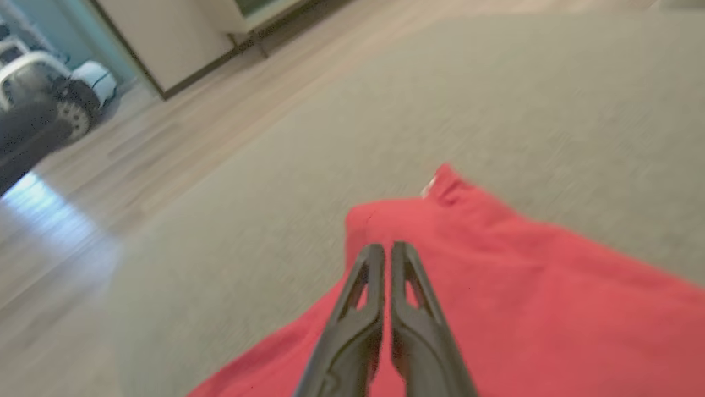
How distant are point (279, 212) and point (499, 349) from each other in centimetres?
22.8

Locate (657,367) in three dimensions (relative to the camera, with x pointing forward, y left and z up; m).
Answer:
(0.114, -0.091, -0.051)

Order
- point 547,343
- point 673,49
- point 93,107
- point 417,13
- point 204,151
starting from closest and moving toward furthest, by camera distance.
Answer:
point 547,343 < point 673,49 < point 204,151 < point 417,13 < point 93,107

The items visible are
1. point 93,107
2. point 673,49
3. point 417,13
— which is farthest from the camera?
point 93,107

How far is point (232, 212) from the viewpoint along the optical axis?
376mm

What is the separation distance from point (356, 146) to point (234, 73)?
88.08 inches

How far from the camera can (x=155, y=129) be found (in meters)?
2.125

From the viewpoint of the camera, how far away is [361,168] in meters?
0.324

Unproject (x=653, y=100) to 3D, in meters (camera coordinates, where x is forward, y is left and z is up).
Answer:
(0.239, -0.181, 0.060)

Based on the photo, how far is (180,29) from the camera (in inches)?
91.59

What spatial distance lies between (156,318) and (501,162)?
0.269 m

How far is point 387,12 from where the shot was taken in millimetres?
2117

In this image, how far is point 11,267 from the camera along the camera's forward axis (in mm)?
1518

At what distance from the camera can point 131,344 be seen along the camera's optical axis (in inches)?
12.13

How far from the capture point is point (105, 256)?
1278 mm

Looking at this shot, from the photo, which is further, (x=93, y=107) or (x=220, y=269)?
(x=93, y=107)

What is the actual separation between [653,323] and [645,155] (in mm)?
118

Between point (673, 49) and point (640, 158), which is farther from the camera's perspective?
point (673, 49)

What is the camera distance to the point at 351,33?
207.1 centimetres

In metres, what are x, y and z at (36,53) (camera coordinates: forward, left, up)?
(2.373, 1.706, 0.781)

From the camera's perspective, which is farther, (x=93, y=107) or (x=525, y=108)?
(x=93, y=107)

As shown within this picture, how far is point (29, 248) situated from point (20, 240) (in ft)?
0.523

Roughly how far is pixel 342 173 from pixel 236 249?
0.100m
